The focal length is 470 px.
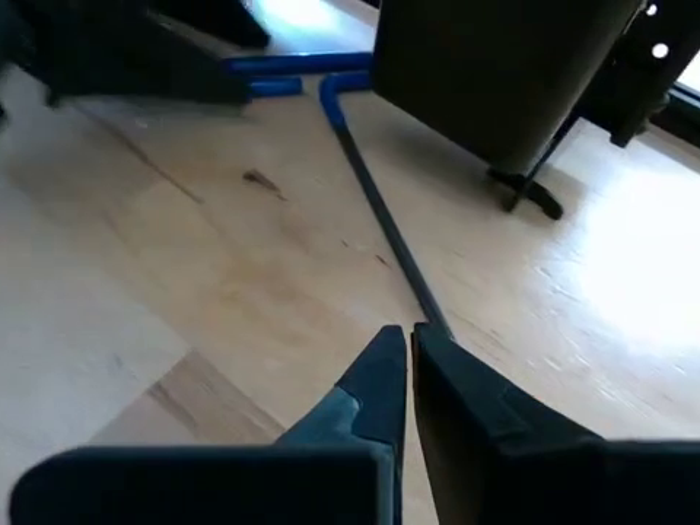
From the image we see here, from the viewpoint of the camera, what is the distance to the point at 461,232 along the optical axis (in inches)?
7.91

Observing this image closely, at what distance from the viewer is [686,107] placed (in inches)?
10.35

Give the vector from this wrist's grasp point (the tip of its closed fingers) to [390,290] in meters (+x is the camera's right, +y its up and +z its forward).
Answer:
(0.001, 0.008, 0.069)

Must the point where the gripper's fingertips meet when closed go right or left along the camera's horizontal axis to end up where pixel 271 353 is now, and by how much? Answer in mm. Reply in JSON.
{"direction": "left", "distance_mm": 40}

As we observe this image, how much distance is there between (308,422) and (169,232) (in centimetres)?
13.6

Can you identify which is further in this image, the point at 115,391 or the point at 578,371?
the point at 578,371

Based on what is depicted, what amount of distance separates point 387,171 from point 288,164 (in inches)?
1.77

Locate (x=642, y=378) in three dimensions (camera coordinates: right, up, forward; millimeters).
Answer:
(108, -43, 170)

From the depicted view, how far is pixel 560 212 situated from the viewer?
212 millimetres

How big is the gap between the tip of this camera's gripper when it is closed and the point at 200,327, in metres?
0.081

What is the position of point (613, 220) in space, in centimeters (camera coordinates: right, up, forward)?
(12.5, 2.0, 21.9)

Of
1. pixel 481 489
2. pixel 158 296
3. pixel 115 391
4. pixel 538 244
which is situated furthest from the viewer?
pixel 538 244

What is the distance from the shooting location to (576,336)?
0.580 feet

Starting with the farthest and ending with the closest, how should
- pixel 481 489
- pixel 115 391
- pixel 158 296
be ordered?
pixel 158 296, pixel 115 391, pixel 481 489

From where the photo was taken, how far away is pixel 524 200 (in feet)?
0.715

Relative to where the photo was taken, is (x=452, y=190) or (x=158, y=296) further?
(x=452, y=190)

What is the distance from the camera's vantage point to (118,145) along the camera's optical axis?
0.667ft

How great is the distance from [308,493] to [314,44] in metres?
0.275

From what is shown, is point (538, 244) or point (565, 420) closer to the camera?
point (565, 420)

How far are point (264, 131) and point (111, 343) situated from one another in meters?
0.117

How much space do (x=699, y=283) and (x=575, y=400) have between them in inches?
3.73

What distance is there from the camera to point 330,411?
0.216ft

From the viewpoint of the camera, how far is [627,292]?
19.3 centimetres

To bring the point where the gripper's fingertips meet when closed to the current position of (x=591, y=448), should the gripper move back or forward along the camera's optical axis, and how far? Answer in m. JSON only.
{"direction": "back", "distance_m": 0.073}

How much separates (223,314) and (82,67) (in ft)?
0.367

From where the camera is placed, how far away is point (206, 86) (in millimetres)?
201

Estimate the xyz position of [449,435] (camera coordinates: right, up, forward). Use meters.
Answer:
(0.016, -0.027, 0.074)
